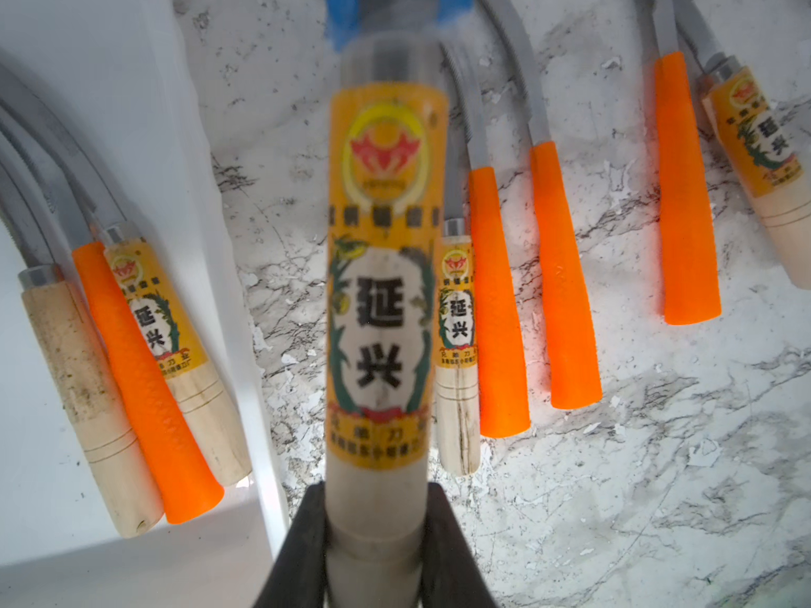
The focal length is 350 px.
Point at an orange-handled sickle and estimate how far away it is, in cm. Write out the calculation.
Position in the image: (190, 488)
Edges: (94, 242), (199, 514)
Span in pixels = sqrt((199 - 94)^2 + (514 - 242)^2) = 292 px
Actual span: about 14.3 cm
Depth = focal length * actual span / span in pixels = 350 * 14.3 / 292 = 17.1 cm
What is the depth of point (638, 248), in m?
0.220
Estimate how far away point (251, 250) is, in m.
0.194
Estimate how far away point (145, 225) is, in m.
0.185
